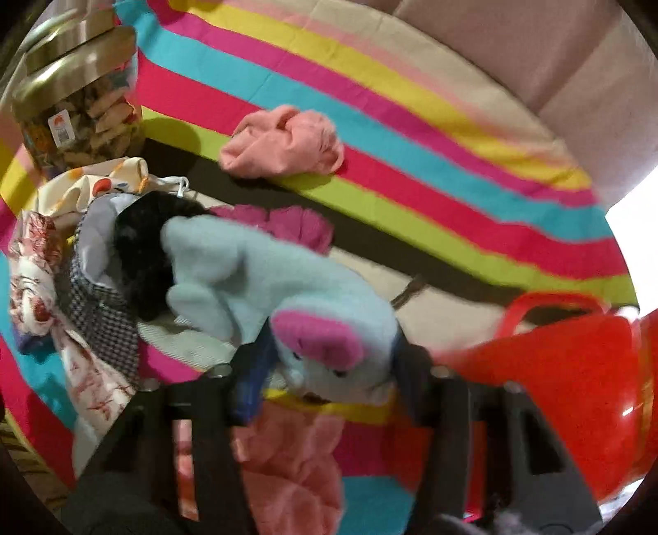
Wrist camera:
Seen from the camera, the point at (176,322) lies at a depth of 13.4 cm.
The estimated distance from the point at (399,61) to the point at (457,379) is 38.6 cm.
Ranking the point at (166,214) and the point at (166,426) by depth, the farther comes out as the point at (166,214).
